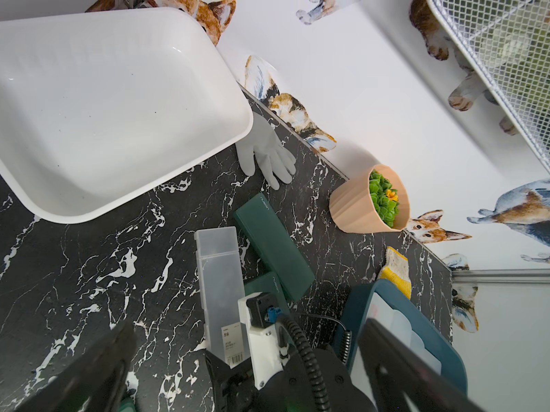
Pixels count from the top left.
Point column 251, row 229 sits 418 millimeters from the camera.
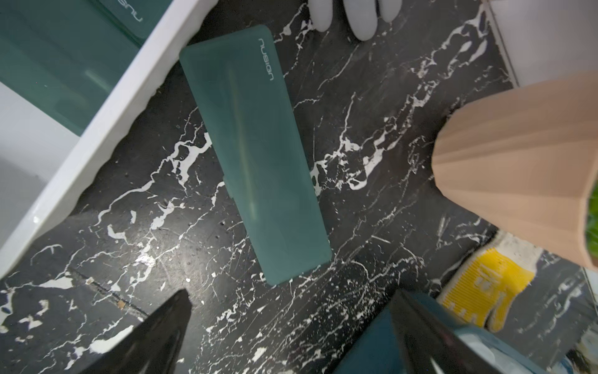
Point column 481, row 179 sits 166 millimeters from the camera.
